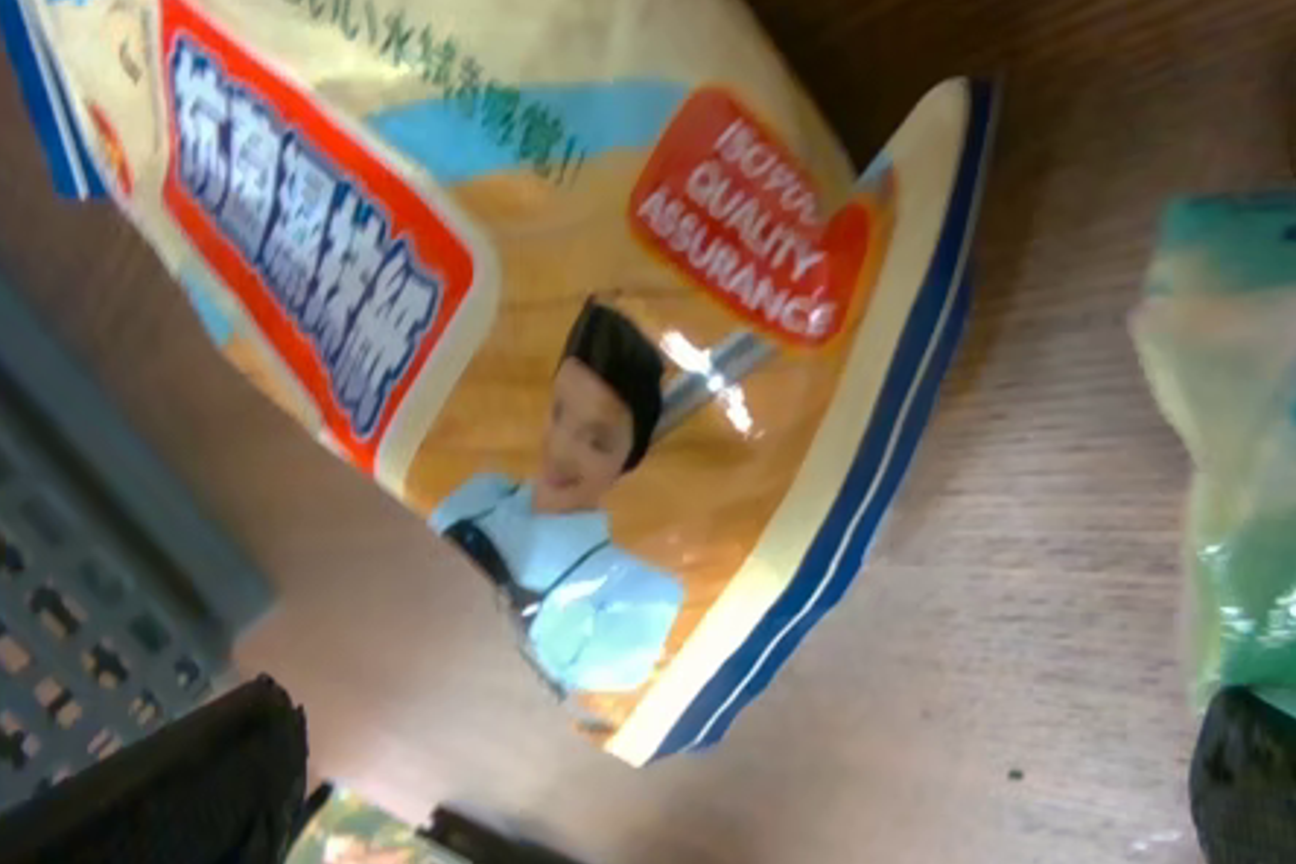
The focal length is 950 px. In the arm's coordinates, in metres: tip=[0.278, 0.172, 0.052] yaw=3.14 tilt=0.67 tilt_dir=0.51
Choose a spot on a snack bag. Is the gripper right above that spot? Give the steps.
Snack bag: pixel (445, 126)
Going straight down, the gripper lands at: (999, 392)
Offset right in the picture: about -0.072 m
Offset up in the picture: about 0.031 m
Picture right, in the arm's axes = (cos(yaw), sin(yaw)) = (cos(3.14), sin(3.14)) = (-1.000, 0.002)
Picture up, in the arm's axes = (-sin(yaw), cos(yaw)) = (-0.002, -1.000)
Move = offset right * picture right + offset up * picture up = -0.072 * (-1.000, 0.002) + 0.031 * (-0.002, -1.000) = (0.072, -0.031) m
Target = tip + move = (0.278, 0.172) + (0.072, -0.031) = (0.350, 0.141) m
Distance to move = sqrt(0.072^2 + (-0.031)^2) = 0.078 m
Lined up (within 0.02 m)? 0.078 >= 0.02, so no
